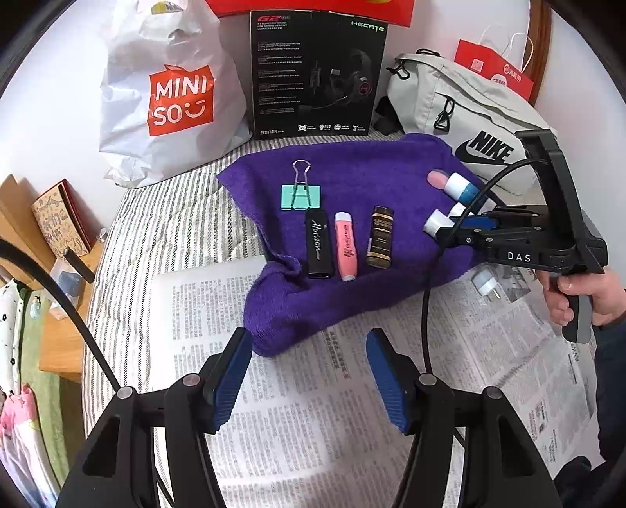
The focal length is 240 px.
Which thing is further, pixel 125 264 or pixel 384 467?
pixel 125 264

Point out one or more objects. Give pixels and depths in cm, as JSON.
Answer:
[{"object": "black headset box", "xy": [317, 70], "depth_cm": 27.0}]

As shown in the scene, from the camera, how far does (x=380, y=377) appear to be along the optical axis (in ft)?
0.294

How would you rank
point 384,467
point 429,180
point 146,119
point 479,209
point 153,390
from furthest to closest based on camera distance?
1. point 429,180
2. point 479,209
3. point 146,119
4. point 153,390
5. point 384,467

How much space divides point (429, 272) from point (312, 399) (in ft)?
0.468

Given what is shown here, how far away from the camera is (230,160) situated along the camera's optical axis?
322mm

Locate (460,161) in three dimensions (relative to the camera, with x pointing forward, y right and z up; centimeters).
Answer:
(30.2, 24.4, 17.8)

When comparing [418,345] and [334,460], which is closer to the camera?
[334,460]

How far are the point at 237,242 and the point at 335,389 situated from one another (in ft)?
0.541

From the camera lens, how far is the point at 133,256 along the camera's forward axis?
0.218m

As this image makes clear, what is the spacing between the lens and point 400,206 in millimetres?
267

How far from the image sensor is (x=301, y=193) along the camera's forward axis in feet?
0.813

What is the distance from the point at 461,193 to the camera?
0.863 ft

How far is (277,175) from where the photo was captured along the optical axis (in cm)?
27.2

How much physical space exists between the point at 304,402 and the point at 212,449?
3.07 inches

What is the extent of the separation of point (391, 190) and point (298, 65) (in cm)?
23.6

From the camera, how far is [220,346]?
172mm

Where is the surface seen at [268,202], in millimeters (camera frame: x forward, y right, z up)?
(249, -44, 74)
